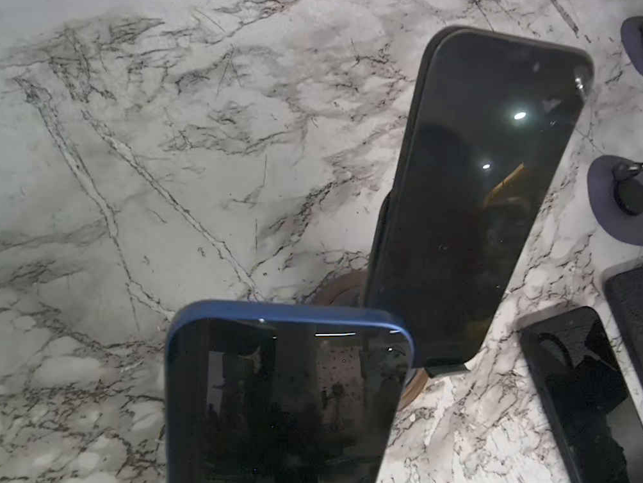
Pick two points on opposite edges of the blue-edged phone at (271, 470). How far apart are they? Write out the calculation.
Physical size ≈ 6.6 cm
Opposite edges: (168, 468), (377, 474)
Apparent size = √((377 − 168)² + (474 − 468)²) = 209 px
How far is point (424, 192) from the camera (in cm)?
16.8
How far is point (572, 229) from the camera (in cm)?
35.8
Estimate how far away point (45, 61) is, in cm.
28.2
